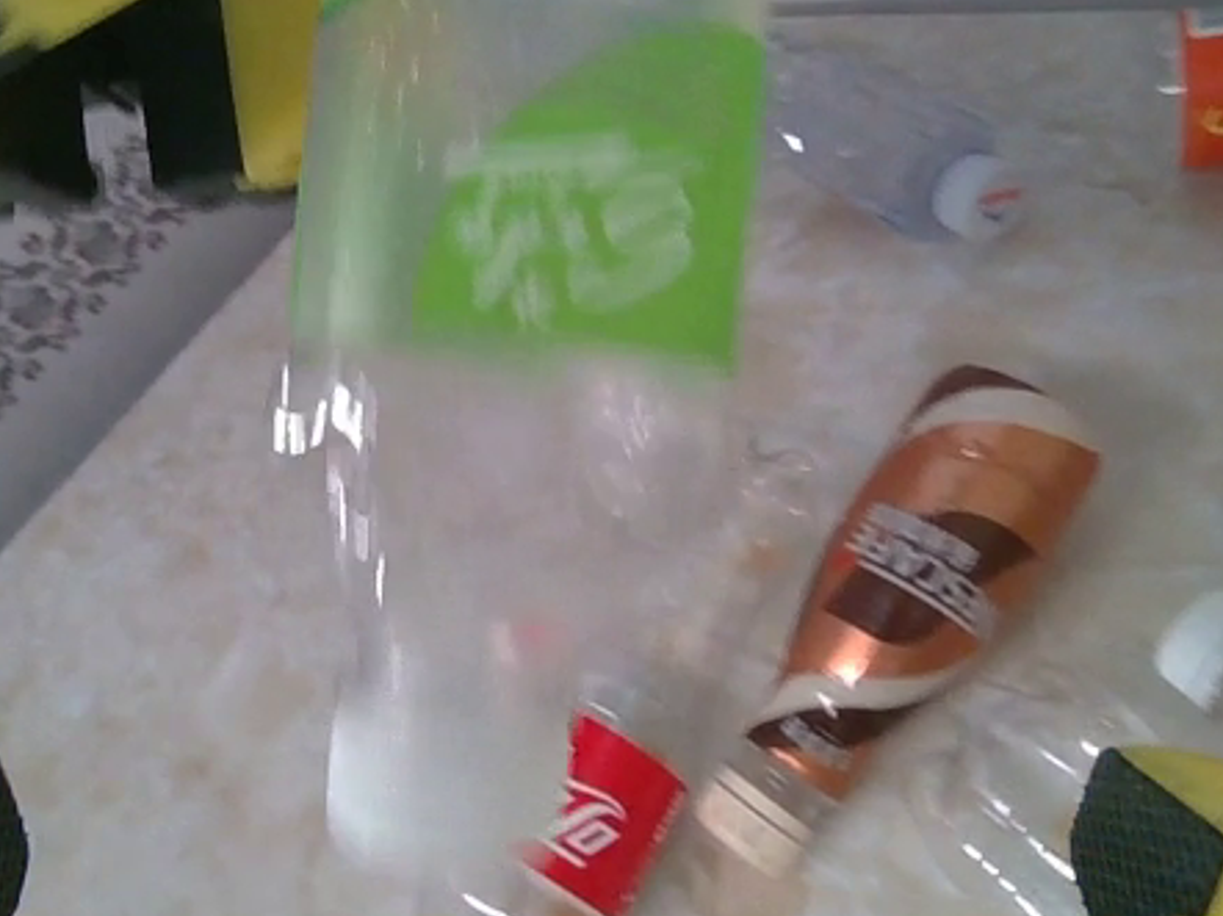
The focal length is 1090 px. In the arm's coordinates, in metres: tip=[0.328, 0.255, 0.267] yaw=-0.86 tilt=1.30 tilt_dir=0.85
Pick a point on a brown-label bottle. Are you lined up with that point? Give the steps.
Brown-label bottle: pixel (917, 574)
Going straight down, the gripper lands: below the picture
Gap right in the picture: about 0.021 m
Gap up in the picture: about 0.147 m
Picture right, in the arm's axes = (cos(yaw), sin(yaw)) = (cos(-0.86), sin(-0.86)) = (0.652, -0.758)
Picture up, in the arm's axes = (-sin(yaw), cos(yaw)) = (0.758, 0.652)
Move = gap right * picture right + gap up * picture up = 0.021 * (0.652, -0.758) + 0.147 * (0.758, 0.652) = (0.125, 0.080) m
Goal = tip + move = (0.328, 0.255) + (0.125, 0.080) = (0.453, 0.335) m
Distance to move = sqrt(0.125^2 + 0.080^2) = 0.148 m
Lined up (within 0.02 m)? 0.148 >= 0.02, so no
